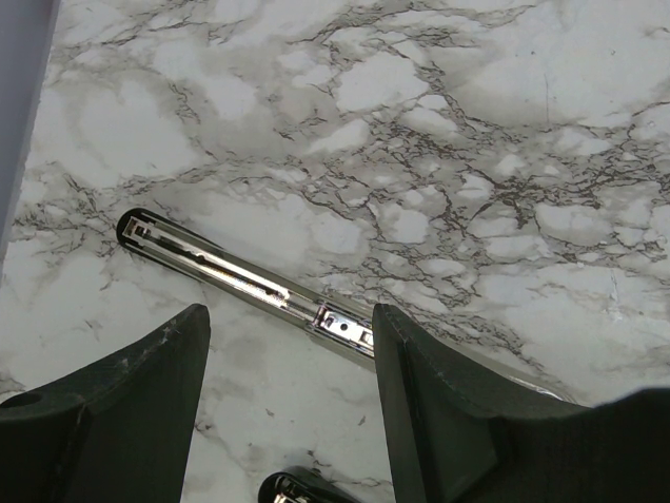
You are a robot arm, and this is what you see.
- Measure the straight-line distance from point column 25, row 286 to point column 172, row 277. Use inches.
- roughly 4.6 in
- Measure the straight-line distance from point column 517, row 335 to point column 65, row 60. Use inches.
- roughly 15.0 in
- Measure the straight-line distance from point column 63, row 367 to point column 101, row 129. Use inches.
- roughly 6.8 in
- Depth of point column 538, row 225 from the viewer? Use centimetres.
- Around 26.5 cm.
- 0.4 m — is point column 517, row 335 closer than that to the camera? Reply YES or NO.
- YES
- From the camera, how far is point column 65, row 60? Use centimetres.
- Somewhere near 34.8 cm.
